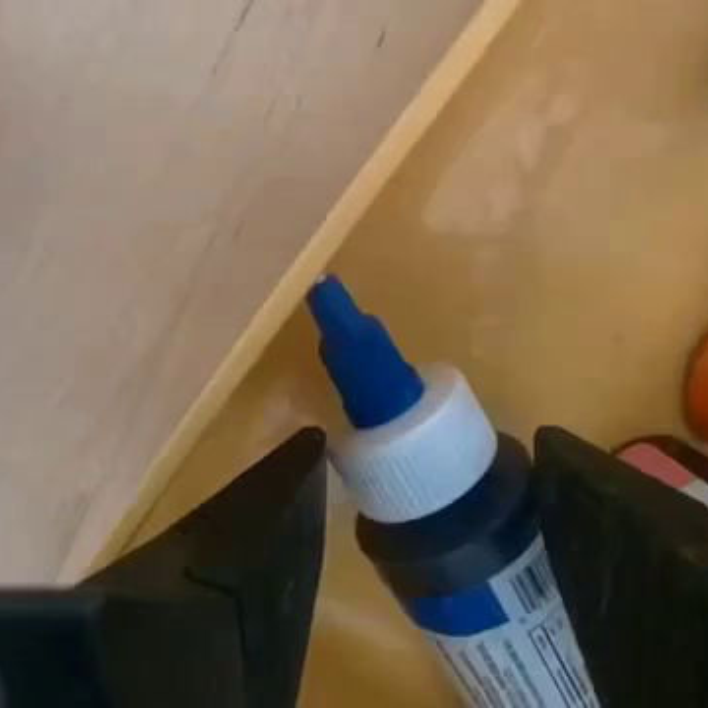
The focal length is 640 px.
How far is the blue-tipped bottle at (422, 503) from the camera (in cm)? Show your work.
Physical span ≈ 2.7 cm
Opposite edges: (357, 524), (529, 469)
Span in pixels = sqrt((529 - 357)^2 + (524 - 469)^2) = 181 px
Distance from the camera = focal length * physical span / span in pixels = 640 * 2.7 / 181 = 9.5 cm
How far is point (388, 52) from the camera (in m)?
0.115
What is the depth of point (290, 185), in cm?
11.7
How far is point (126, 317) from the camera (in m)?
0.118
